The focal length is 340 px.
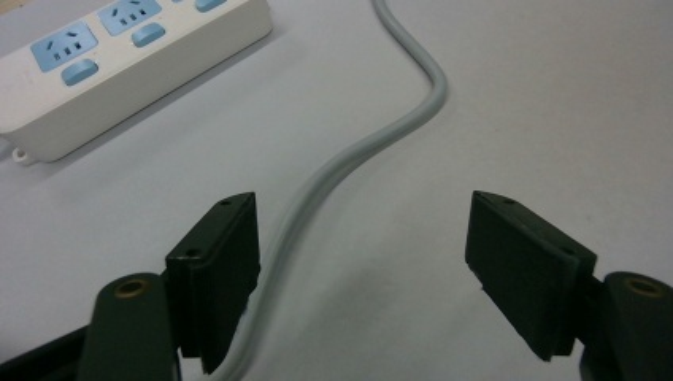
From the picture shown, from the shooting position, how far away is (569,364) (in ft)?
0.39

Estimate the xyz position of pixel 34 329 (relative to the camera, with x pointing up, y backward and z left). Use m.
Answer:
(-0.062, -0.151, 0.133)

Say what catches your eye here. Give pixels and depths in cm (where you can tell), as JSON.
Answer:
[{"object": "cable", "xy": [373, 138]}, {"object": "power strip", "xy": [119, 54], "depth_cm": 19.3}]

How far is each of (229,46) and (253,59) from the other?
0.64 inches

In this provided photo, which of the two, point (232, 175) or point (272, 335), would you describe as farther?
point (232, 175)

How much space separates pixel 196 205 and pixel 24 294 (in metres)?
0.09

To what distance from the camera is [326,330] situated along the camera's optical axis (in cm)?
13.7

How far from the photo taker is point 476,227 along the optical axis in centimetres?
9.2

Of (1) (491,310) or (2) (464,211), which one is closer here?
(1) (491,310)

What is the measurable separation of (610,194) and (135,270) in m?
0.22

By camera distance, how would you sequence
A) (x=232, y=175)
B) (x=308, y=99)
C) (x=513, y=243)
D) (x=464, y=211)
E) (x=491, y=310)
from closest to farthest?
(x=513, y=243), (x=491, y=310), (x=464, y=211), (x=232, y=175), (x=308, y=99)

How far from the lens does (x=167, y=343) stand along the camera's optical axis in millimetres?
52

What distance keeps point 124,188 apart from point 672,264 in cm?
25.3

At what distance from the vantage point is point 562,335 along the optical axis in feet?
0.22

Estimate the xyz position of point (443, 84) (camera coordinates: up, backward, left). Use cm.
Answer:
(5.8, -19.0, -6.0)

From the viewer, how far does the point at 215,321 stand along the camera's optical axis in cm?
6.9

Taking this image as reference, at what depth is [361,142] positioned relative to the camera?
180 millimetres

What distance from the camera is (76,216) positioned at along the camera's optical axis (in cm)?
17.8
